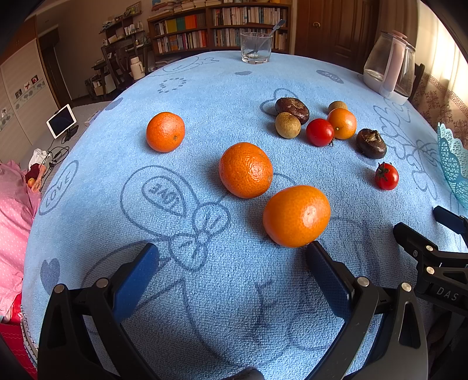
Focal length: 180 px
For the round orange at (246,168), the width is 0.035 meters.
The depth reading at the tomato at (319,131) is 0.153 meters.
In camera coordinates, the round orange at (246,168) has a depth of 0.111 meters.
